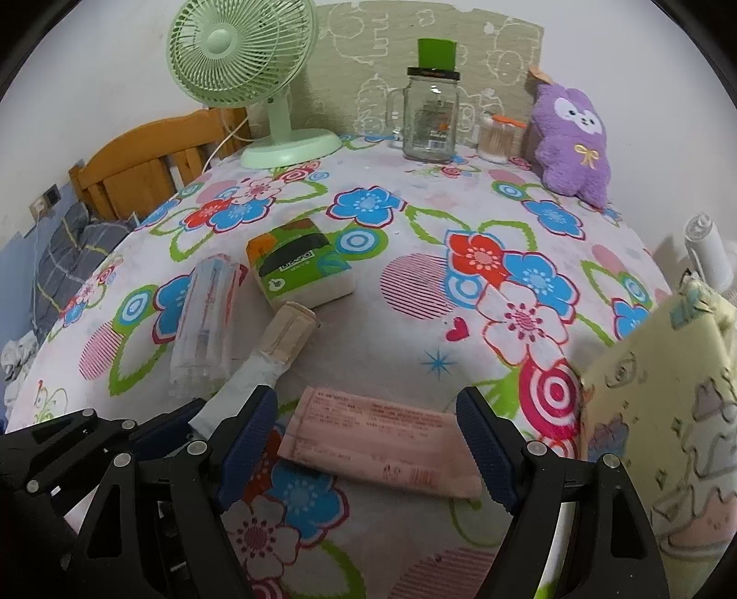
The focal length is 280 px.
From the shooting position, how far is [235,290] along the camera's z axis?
18.4cm

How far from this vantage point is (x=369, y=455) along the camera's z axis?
4.42 inches

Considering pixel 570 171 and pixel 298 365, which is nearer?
pixel 298 365

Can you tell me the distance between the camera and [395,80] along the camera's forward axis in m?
0.367

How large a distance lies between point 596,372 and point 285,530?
169 millimetres

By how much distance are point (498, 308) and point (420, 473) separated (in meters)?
0.119

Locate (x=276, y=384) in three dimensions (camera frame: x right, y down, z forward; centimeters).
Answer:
(-4.8, 3.7, 14.5)

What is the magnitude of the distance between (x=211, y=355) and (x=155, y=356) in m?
0.061

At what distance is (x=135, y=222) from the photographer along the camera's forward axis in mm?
651

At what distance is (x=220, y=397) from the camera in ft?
0.397

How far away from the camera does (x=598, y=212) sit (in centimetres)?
29.0

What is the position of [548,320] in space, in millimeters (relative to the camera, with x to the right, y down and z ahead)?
(126, 3, 168)

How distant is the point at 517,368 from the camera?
146 mm

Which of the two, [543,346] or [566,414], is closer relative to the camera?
[566,414]

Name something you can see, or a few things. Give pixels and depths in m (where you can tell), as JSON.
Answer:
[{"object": "cream bag", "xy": [663, 437]}, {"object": "pink packet", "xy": [383, 437], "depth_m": 0.117}]

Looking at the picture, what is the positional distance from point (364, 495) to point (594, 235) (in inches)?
13.79

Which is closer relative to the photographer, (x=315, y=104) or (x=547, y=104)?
(x=547, y=104)

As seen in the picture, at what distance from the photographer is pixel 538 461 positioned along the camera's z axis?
0.210 ft
